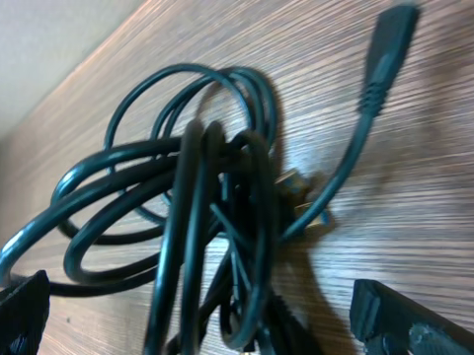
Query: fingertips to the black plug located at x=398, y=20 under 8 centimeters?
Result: No
